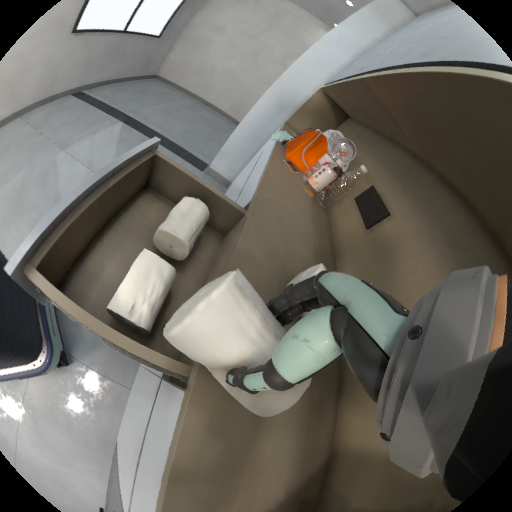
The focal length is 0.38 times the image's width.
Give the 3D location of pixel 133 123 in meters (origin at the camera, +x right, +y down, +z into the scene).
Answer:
(-1.246, -1.348, 1.368)

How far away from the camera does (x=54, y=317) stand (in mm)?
470

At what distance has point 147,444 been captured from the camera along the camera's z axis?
0.17 meters

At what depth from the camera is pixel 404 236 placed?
37.1 cm

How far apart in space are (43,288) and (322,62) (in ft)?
5.59

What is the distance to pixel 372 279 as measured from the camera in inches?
15.79

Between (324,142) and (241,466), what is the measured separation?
98.0cm

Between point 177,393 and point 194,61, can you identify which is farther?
point 194,61

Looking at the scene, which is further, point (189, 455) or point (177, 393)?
point (177, 393)

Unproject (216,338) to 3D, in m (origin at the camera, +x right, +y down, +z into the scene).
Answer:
(-0.025, 0.051, 0.112)

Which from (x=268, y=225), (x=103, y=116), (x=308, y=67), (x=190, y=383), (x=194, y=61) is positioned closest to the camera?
(x=190, y=383)

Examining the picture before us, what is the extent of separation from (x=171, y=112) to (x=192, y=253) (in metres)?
2.51

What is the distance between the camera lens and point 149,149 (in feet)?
1.11

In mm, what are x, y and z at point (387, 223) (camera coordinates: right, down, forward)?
(355, -88, 436)

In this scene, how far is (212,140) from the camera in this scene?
2.06 metres

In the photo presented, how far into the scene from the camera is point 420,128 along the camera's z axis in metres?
0.25

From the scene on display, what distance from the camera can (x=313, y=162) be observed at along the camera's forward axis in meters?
0.74

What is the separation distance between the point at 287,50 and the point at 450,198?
3258 millimetres

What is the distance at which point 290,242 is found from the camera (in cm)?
43.0

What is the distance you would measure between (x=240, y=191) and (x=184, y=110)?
2414 millimetres

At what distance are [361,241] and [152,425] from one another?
0.64 metres

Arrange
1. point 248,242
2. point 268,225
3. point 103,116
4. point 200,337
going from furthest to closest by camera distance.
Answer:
point 103,116 > point 268,225 > point 248,242 > point 200,337
